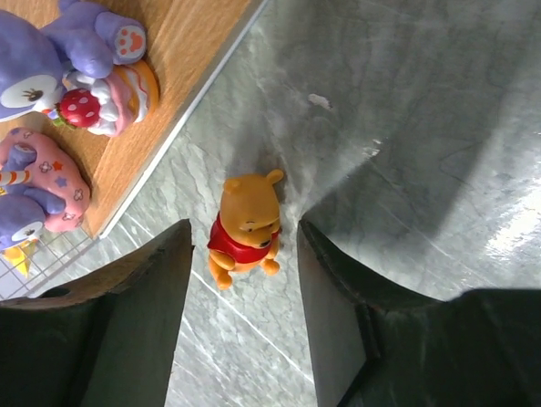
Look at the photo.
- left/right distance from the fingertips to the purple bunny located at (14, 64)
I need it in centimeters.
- left 5.9 cm
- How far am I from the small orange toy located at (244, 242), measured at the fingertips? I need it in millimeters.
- 13 mm
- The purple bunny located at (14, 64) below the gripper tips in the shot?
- no
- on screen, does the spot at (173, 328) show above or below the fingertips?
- below
